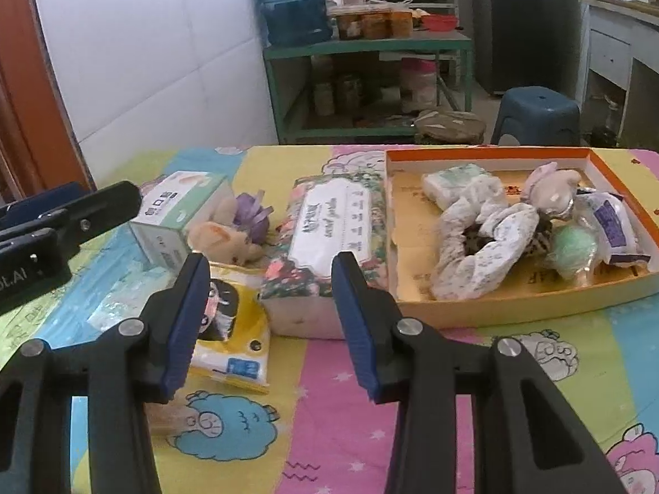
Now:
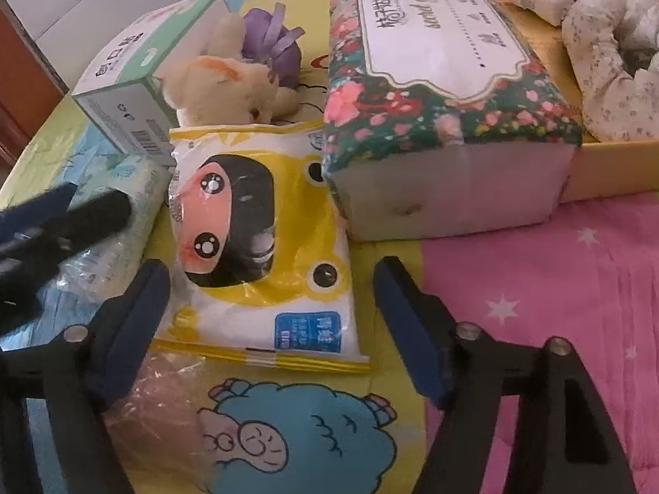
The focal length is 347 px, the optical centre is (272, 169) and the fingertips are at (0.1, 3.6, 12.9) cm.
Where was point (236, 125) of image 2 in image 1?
[224, 264]
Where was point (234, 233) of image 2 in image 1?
[216, 317]
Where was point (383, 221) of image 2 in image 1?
[286, 326]
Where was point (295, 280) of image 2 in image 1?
[241, 345]
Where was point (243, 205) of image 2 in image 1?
[223, 305]
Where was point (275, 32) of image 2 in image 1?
[255, 210]
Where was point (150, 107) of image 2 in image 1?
[177, 243]
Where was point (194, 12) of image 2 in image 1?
[209, 188]
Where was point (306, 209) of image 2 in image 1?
[253, 312]
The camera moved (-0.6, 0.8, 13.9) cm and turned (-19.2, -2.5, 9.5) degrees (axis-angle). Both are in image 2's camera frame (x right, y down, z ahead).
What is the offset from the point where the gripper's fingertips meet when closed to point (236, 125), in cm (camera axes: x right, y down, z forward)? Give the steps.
Match in image 1: (224, 264)
Lens distortion: too large to triangulate
Estimated depth ~ 14.9 cm
Right of the camera = (x - centre x) * depth / focal length = (236 - 272) * 14.9 / 347 = -1.5 cm
Down from the camera = (y - centre y) * depth / focal length = (125 - 169) * 14.9 / 347 = -1.9 cm
Offset = (right, down, depth) - fingertips = (-1.5, -1.9, 14.9) - (0.1, 3.6, 12.9) = (-1.6, -5.5, 2.0) cm
Would closing now pinch that exact spot? no
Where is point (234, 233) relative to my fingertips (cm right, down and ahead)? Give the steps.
Match in image 1: (216, 317)
Lens distortion: too large to triangulate
Estimated depth ~ 11.5 cm
Right of the camera = (x - centre x) * depth / focal length = (234 - 272) * 11.5 / 347 = -1.3 cm
Down from the camera = (y - centre y) * depth / focal length = (233 - 169) * 11.5 / 347 = 2.1 cm
Offset = (right, down, depth) - fingertips = (-1.3, 2.1, 11.5) - (0.1, 3.6, 12.9) = (-1.4, -1.5, -1.4) cm
Would closing now pinch that exact spot? maybe
